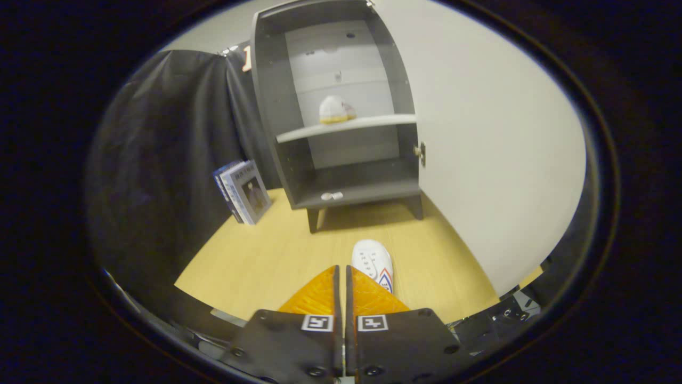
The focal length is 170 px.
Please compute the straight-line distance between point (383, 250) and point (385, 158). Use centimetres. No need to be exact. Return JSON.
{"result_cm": 47}
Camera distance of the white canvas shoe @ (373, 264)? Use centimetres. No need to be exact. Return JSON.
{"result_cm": 34}
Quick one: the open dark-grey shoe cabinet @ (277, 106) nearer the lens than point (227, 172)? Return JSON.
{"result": true}
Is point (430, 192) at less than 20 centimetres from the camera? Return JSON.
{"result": false}
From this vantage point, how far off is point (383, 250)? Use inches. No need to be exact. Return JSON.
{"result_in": 15}
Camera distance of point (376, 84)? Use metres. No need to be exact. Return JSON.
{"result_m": 0.51}
